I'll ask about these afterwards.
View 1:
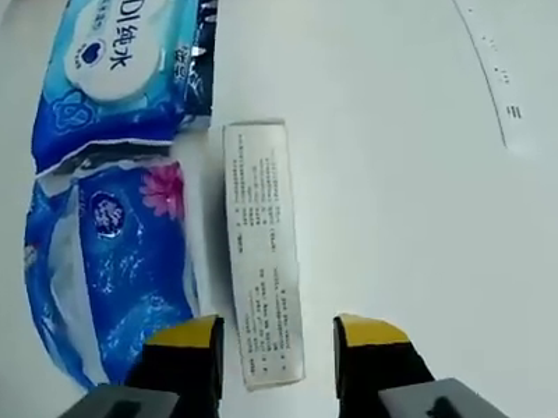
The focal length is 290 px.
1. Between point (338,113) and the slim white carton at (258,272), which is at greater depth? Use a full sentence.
Between point (338,113) and the slim white carton at (258,272), the object deeper in the scene is point (338,113).
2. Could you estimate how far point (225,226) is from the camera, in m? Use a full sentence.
Seen from the camera, point (225,226) lies at a depth of 0.179 m.
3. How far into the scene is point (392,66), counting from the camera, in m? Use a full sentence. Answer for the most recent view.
Relative to the camera, point (392,66) sits at a depth of 0.205 m.
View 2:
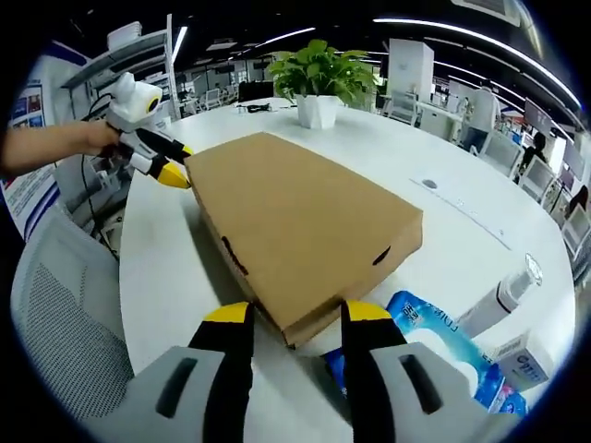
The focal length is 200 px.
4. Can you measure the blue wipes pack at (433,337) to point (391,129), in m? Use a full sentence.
Going straight from the blue wipes pack at (433,337) to point (391,129) covers 0.800 m.
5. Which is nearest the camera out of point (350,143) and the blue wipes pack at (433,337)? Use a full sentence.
Between point (350,143) and the blue wipes pack at (433,337), the lens is nearest to the blue wipes pack at (433,337).
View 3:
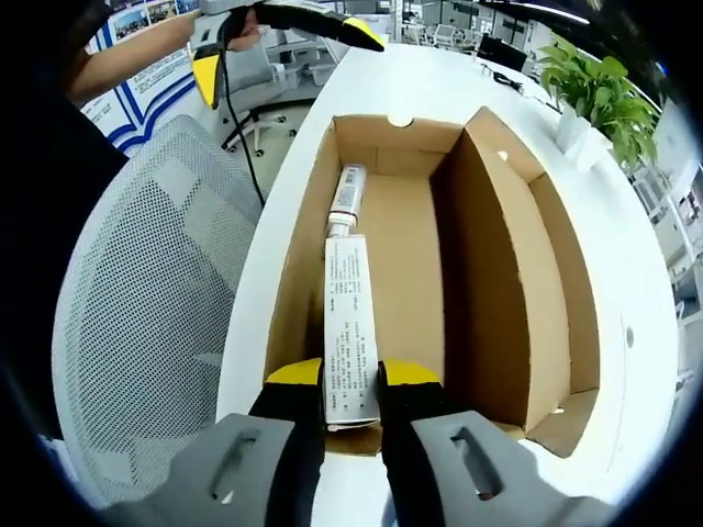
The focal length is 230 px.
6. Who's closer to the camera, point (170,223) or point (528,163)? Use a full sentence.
Of point (170,223) and point (528,163), the lower depth value goes to point (170,223).
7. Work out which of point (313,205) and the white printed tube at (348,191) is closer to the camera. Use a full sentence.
Comparing point (313,205) and the white printed tube at (348,191), the smaller distance from the camera belongs to point (313,205).
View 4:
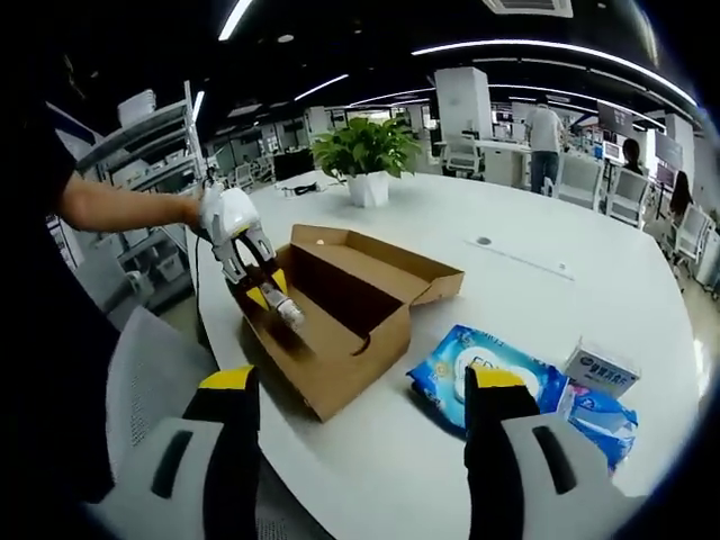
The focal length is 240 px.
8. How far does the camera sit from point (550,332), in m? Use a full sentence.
Seen from the camera, point (550,332) lies at a depth of 0.273 m.
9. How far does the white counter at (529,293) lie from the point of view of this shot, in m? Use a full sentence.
Along the camera's viewing axis, the white counter at (529,293) is 0.355 m out.
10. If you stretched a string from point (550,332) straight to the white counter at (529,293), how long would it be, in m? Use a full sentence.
Point (550,332) and the white counter at (529,293) sit about 0.099 m from each other.
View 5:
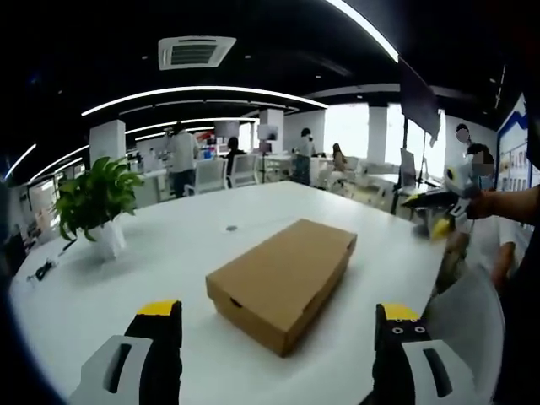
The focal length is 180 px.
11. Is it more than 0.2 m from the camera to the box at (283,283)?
yep
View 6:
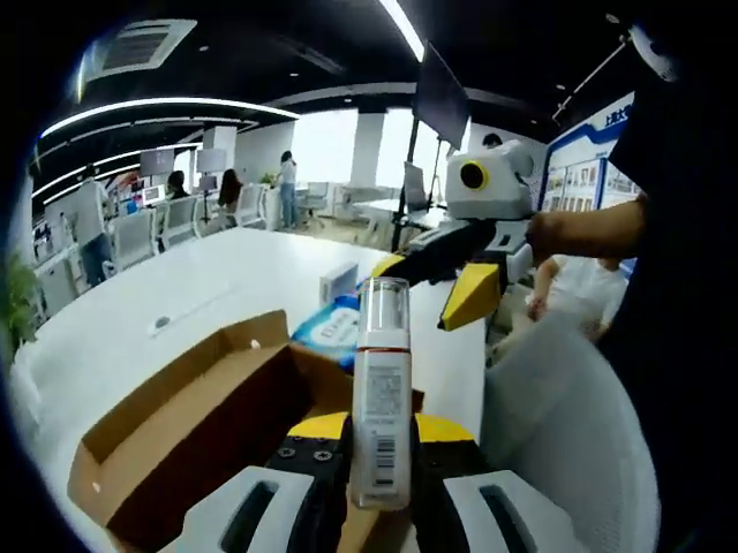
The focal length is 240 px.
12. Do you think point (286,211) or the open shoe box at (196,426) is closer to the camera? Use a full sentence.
Of point (286,211) and the open shoe box at (196,426), the camera is closer to the open shoe box at (196,426).
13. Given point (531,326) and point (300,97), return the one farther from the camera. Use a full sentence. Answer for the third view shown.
Of point (531,326) and point (300,97), the one farther from the camera is point (300,97).
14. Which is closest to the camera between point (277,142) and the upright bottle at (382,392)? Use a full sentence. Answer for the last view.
For point (277,142) versus the upright bottle at (382,392), closer to the camera is the upright bottle at (382,392).
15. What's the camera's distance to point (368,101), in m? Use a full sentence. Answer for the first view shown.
The range from the camera to point (368,101) is 0.199 m.
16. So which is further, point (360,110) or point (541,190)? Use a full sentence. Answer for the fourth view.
Comparing how far point (360,110) and point (541,190) are from the camera, the farther is point (360,110).
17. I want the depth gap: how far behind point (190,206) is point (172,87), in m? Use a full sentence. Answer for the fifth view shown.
From the viewpoint, point (172,87) is farther than point (190,206) by approximately 1.572 m.
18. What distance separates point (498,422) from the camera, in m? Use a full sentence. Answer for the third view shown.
The distance between the camera and point (498,422) comes out to 0.102 m.
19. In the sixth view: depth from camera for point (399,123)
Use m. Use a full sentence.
The z-distance from the camera to point (399,123) is 3.717 m.
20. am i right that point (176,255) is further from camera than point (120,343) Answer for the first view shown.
yep
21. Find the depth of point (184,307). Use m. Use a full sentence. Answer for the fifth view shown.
The estimated depth of point (184,307) from the camera is 0.293 m.
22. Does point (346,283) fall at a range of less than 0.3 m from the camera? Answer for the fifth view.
nope
